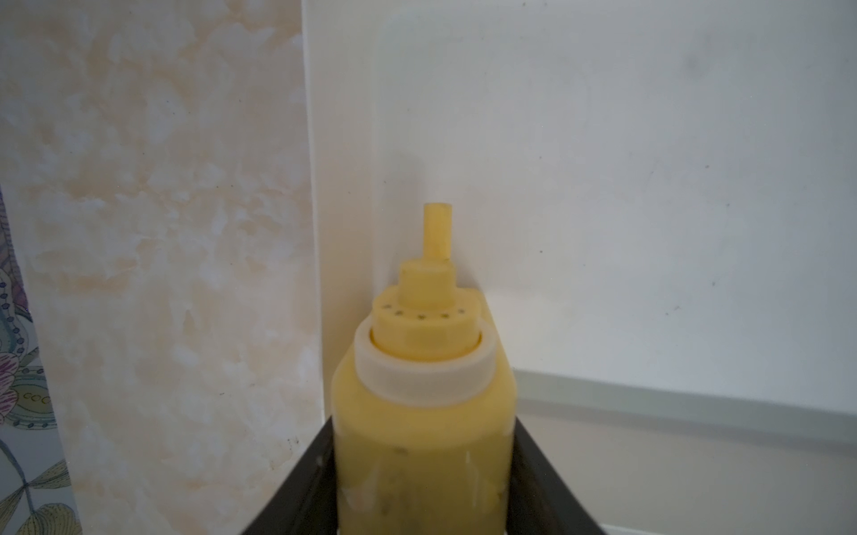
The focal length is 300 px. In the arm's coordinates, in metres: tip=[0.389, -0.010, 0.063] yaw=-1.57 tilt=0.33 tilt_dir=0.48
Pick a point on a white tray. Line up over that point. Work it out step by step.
White tray: at (649, 184)
Going straight down, the gripper lands at: (441, 353)
Offset right in the image ≈ 0.080 m
Offset up in the image ≈ 0.073 m
Image right, in the arm's axes = (cos(yaw), sin(yaw)) = (cos(-1.57), sin(-1.57)) = (0.001, -1.000)
Image up, in the arm's axes = (-sin(yaw), cos(yaw)) = (1.000, 0.001)
Move = offset right × image right + offset up × image up = 0.080 × (0.001, -1.000) + 0.073 × (1.000, 0.001) = (0.073, -0.080) m
Target = tip + move = (0.389, -0.010) + (0.073, -0.080) = (0.462, -0.090) m
Distance to move = √(0.073² + (-0.080)²) = 0.108 m
Lined up before moving (within 0.02 m)? 0.108 ≥ 0.02, so no
